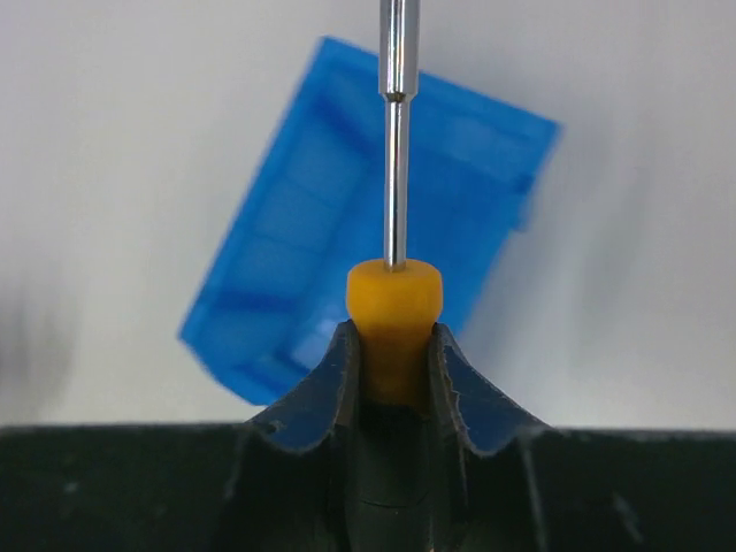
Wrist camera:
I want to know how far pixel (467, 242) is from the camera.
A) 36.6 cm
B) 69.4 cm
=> A) 36.6 cm
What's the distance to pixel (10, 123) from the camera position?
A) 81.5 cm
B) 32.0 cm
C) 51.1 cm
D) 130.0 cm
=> C) 51.1 cm
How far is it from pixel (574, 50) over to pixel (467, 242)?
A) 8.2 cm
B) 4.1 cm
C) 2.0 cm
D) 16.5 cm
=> D) 16.5 cm
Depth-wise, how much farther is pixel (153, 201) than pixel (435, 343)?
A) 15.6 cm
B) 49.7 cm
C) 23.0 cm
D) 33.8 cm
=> D) 33.8 cm
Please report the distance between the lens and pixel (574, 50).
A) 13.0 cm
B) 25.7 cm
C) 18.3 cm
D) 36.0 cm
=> D) 36.0 cm
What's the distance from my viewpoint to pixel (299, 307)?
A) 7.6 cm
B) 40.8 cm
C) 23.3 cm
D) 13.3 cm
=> B) 40.8 cm
